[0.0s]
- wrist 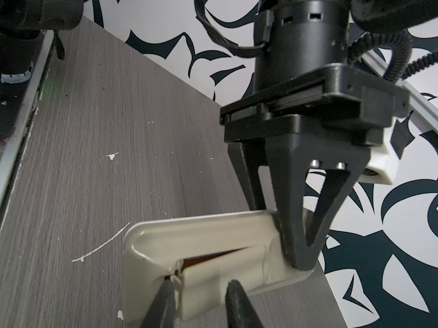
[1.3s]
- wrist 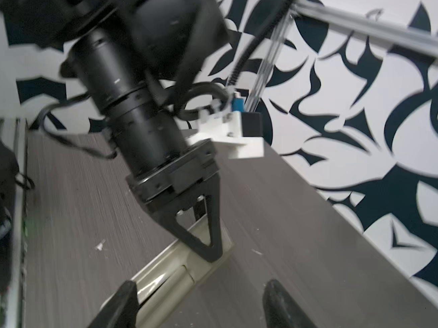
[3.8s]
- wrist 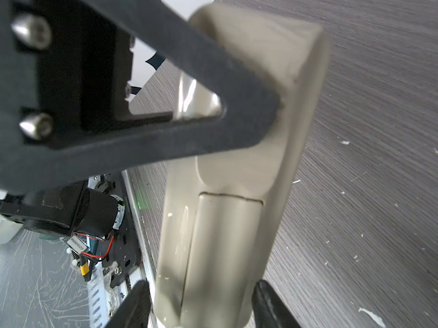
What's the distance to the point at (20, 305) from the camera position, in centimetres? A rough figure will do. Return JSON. {"answer_cm": 43}
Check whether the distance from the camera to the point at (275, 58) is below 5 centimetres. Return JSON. {"answer": false}
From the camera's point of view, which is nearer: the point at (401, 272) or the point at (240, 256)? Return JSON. {"answer": "point at (240, 256)"}
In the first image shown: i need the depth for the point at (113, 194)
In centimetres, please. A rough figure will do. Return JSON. {"answer_cm": 29}
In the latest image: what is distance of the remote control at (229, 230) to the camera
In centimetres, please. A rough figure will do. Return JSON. {"answer_cm": 8}
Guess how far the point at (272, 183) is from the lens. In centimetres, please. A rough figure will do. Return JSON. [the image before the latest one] {"answer_cm": 66}
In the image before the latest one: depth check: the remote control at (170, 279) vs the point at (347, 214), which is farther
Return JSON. {"answer": "point at (347, 214)"}
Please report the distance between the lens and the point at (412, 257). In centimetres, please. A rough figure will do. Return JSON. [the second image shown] {"answer_cm": 57}
